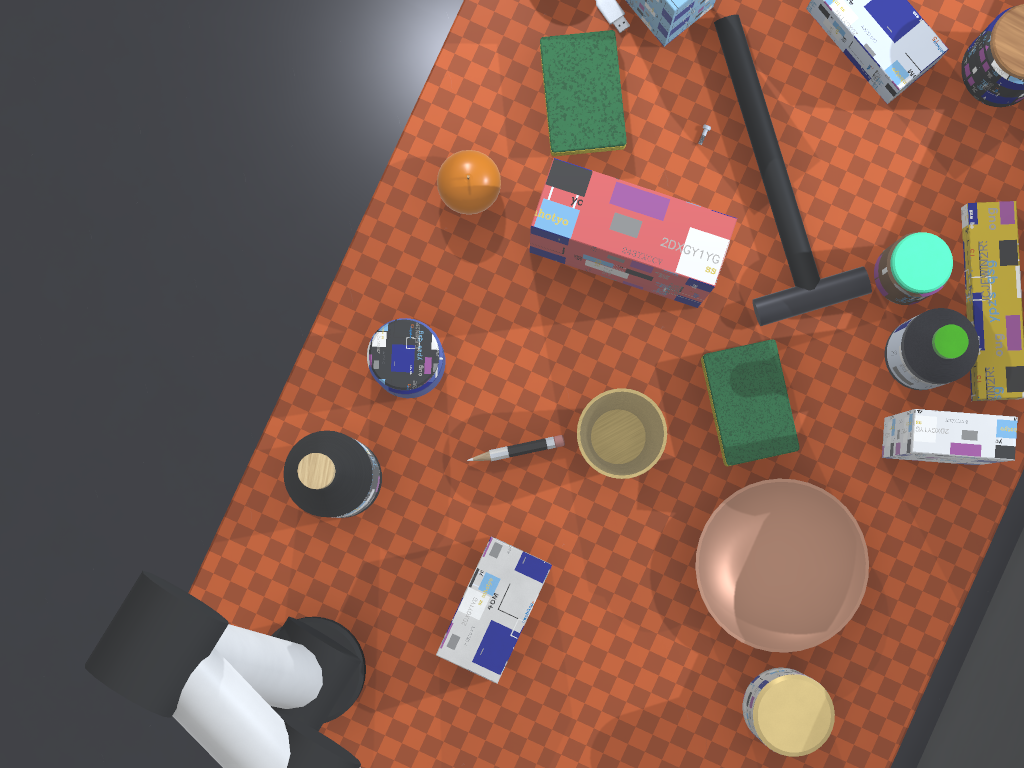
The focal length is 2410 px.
**Question:** Estimate the camera's range to the pencil at (521, 449).
**Answer:** Roughly 2.29 m from the viewpoint.

**Question:** Need depth of the box at (494, 609) from the camera.
**Answer:** The depth is 2.21 m.

**Question:** Check whether the point at (174, 643) lies at a greater depth than the point at (729, 69). Return a boolean.
**Answer:** false

